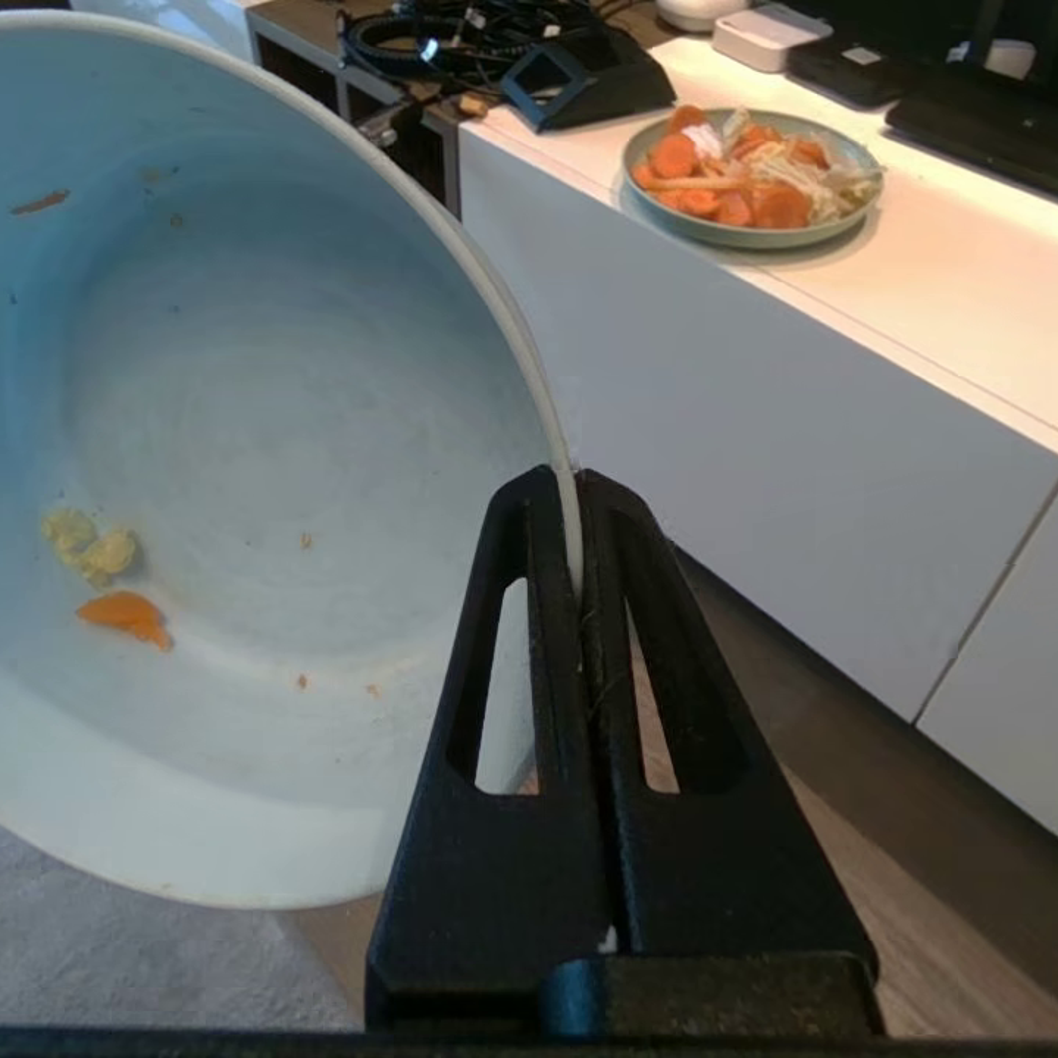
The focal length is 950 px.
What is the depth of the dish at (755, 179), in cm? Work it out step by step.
Real size ≈ 19.0 cm
Opposite edges: (625, 172), (881, 186)
Apparent size = √((881 - 625)² + (186 - 172)²) = 256 px
Distance = focal length · real size / apparent size = 950 · 19.0 / 256 = 70.5 cm
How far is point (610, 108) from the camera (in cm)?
83.4
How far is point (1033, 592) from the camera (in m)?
0.621
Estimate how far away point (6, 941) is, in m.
0.770
